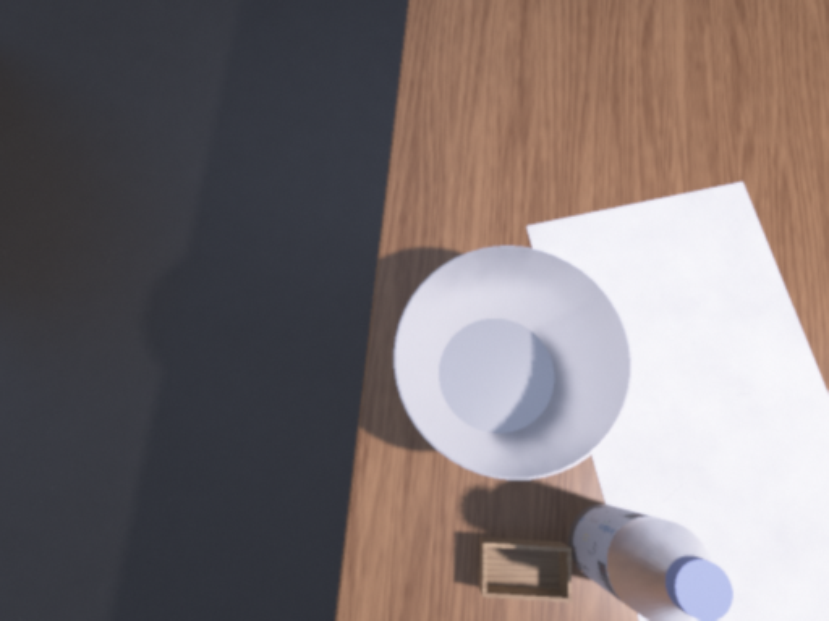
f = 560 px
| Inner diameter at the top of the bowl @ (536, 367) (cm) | 16.7 |
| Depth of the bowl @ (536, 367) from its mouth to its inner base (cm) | 8.9 |
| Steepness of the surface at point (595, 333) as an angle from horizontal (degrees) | 70 |
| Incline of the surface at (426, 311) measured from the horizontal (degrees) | 70 |
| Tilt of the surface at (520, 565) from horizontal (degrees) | 0 |
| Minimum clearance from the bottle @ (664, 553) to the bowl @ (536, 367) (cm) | 4.6 |
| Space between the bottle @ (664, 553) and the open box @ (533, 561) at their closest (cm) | 0.6 |
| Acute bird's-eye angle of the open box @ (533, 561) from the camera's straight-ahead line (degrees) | 84 |
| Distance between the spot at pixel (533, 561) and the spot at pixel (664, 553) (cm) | 14.8 |
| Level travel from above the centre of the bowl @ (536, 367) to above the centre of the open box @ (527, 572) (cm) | 15.4 |
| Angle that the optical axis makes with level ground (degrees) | 75 |
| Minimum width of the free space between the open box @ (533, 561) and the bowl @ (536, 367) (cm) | 6.5 |
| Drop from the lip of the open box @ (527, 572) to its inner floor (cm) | 2.9 |
